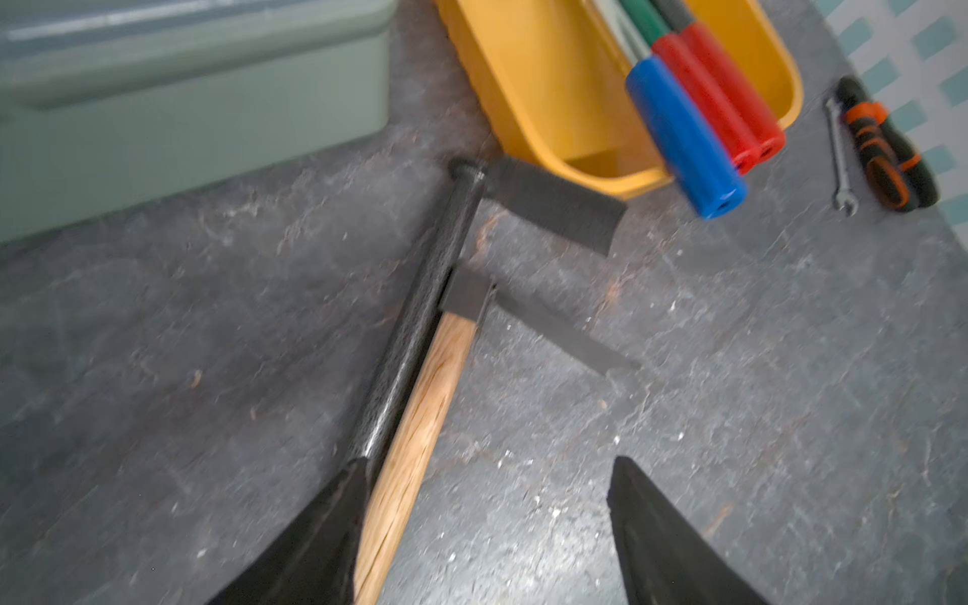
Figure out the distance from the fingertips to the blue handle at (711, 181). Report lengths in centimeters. About 19.2 centimeters
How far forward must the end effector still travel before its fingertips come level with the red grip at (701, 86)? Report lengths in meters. About 0.193 meters
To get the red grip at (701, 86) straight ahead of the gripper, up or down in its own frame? Up
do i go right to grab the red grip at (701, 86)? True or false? True
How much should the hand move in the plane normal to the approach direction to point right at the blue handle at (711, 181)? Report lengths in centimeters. 12.6 centimeters right and 5.5 centimeters up
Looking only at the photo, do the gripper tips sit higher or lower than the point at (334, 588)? Higher
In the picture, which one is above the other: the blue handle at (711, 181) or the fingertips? The blue handle at (711, 181)
